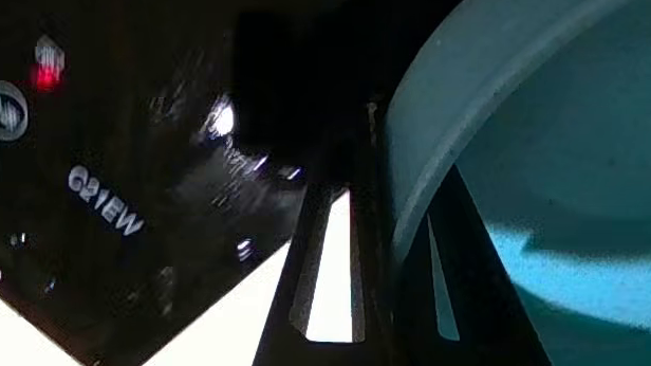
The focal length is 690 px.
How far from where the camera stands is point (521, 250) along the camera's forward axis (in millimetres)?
170

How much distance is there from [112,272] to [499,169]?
0.330 ft

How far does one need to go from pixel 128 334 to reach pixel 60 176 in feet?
0.158

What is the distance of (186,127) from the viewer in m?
0.160

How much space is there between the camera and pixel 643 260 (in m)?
0.172

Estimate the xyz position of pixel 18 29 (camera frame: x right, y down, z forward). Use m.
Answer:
(-0.069, -0.035, 0.152)

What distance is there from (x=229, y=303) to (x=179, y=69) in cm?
6.5

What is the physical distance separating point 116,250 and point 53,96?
1.65 inches

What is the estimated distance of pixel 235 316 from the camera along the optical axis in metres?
0.185

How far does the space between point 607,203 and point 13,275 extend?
15.2cm

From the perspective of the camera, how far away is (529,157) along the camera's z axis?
0.160m

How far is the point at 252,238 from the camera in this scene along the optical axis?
17.3cm

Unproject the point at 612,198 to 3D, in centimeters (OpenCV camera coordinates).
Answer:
(6.9, 0.4, 16.6)

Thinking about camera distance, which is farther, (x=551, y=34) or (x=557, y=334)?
(x=557, y=334)

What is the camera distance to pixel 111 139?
162 mm

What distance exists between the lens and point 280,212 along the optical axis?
0.169 m

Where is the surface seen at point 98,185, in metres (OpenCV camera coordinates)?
(-0.056, 0.001, 0.167)

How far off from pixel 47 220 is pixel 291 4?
0.270 ft

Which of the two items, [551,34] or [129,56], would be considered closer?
[551,34]

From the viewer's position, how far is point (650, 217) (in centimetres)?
16.9
